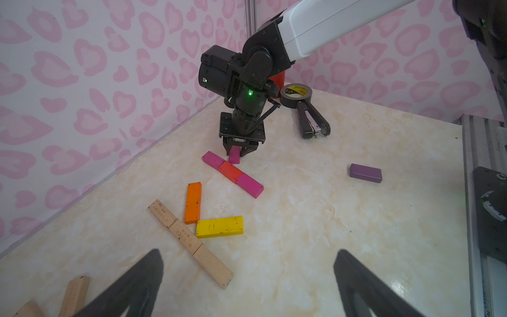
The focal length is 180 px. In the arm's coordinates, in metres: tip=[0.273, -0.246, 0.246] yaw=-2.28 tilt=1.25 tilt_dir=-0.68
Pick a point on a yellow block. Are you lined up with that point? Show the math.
Yellow block: pixel (219, 226)
Going straight down, the gripper lands at: (262, 312)
Gap right in the image ≈ -0.076 m
Gap up in the image ≈ 0.121 m
Image right, in the arm's axes = (cos(yaw), sin(yaw)) = (cos(-2.28), sin(-2.28)) = (-0.651, -0.759)
Image up, in the arm's axes = (-sin(yaw), cos(yaw)) = (0.759, -0.651)
Move = gap right · image right + gap up · image up = -0.076 · (-0.651, -0.759) + 0.121 · (0.759, -0.651) = (0.141, -0.021) m
New position = tip + move = (0.273, -0.246) + (0.141, -0.021) = (0.414, -0.267) m
Length of the move = √(0.141² + (-0.021)²) = 0.143 m
Lined up (within 0.02 m)? 0.143 ≥ 0.02, so no
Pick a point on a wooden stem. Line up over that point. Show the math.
Wooden stem: pixel (189, 242)
Going straight down, the gripper lands at: (262, 312)
Gap right in the image ≈ -0.130 m
Gap up in the image ≈ 0.096 m
Image right, in the arm's axes = (cos(yaw), sin(yaw)) = (cos(-2.28), sin(-2.28)) = (-0.651, -0.759)
Image up, in the arm's axes = (-sin(yaw), cos(yaw)) = (0.759, -0.651)
Move = gap right · image right + gap up · image up = -0.130 · (-0.651, -0.759) + 0.096 · (0.759, -0.651) = (0.157, 0.036) m
New position = tip + move = (0.273, -0.246) + (0.157, 0.036) = (0.430, -0.210) m
Length of the move = √(0.157² + 0.036²) = 0.161 m
Already lined up (within 0.02 m)? 0.161 ≥ 0.02, so no
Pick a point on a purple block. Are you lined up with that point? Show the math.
Purple block: pixel (365, 173)
Going straight down, the gripper lands at: (262, 312)
Gap right in the image ≈ 0.241 m
Gap up in the image ≈ 0.216 m
Image right, in the arm's axes = (cos(yaw), sin(yaw)) = (cos(-2.28), sin(-2.28)) = (-0.651, -0.759)
Image up, in the arm's axes = (-sin(yaw), cos(yaw)) = (0.759, -0.651)
Move = gap right · image right + gap up · image up = 0.241 · (-0.651, -0.759) + 0.216 · (0.759, -0.651) = (0.007, -0.324) m
New position = tip + move = (0.273, -0.246) + (0.007, -0.324) = (0.280, -0.570) m
Length of the move = √(0.007² + (-0.324)²) = 0.324 m
Lined up (within 0.02 m)? 0.324 ≥ 0.02, so no
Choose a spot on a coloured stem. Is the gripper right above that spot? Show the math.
Coloured stem: pixel (230, 172)
Going straight down, the gripper lands at: (262, 312)
Gap right in the image ≈ -0.061 m
Gap up in the image ≈ 0.246 m
Image right, in the arm's axes = (cos(yaw), sin(yaw)) = (cos(-2.28), sin(-2.28)) = (-0.651, -0.759)
Image up, in the arm's axes = (-sin(yaw), cos(yaw)) = (0.759, -0.651)
Move = gap right · image right + gap up · image up = -0.061 · (-0.651, -0.759) + 0.246 · (0.759, -0.651) = (0.226, -0.114) m
New position = tip + move = (0.273, -0.246) + (0.226, -0.114) = (0.499, -0.360) m
Length of the move = √(0.226² + (-0.114)²) = 0.253 m
Lined up (within 0.02 m)? 0.253 ≥ 0.02, so no
